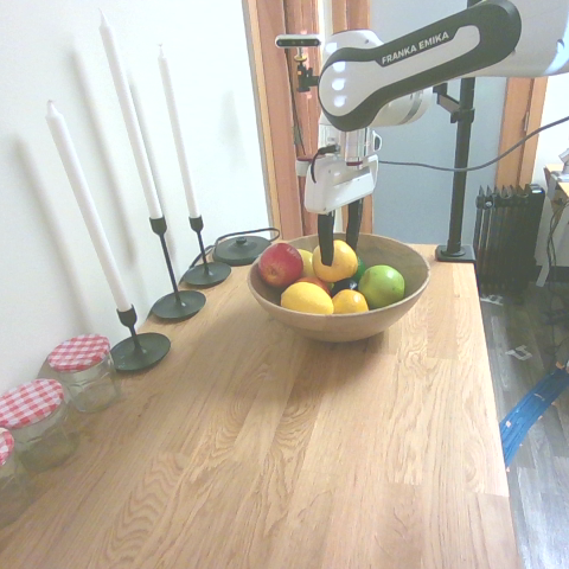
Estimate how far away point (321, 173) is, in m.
0.688
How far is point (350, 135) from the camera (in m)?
0.709
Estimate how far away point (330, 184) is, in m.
0.706
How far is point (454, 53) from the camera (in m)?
0.499
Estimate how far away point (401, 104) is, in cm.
61.7
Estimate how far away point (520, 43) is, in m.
0.476
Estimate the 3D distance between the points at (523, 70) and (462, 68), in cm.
6.7
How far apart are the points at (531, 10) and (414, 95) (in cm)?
18.3
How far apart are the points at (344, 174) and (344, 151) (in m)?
0.040
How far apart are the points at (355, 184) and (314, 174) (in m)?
0.113
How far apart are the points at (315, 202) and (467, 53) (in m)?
0.290
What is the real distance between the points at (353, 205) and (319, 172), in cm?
15.5
